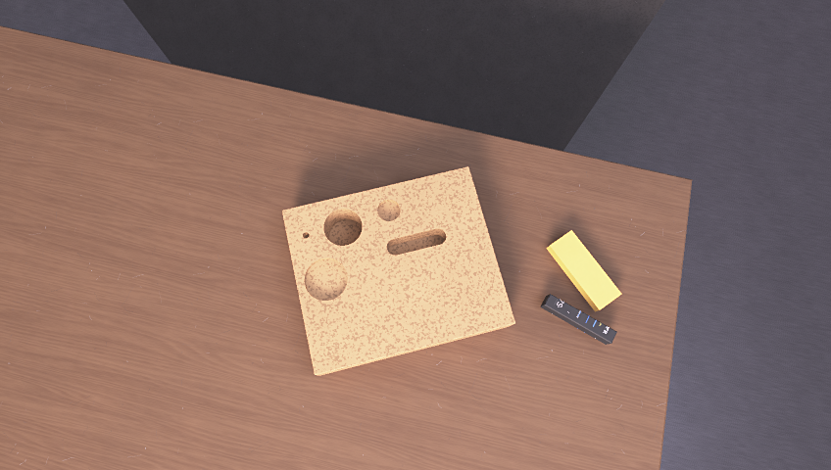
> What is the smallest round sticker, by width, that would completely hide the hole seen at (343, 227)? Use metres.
0.034 m
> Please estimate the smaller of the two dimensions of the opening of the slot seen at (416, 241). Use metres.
0.015 m
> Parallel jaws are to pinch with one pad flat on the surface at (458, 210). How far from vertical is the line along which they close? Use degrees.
0°
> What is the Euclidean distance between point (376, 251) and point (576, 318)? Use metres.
0.185 m
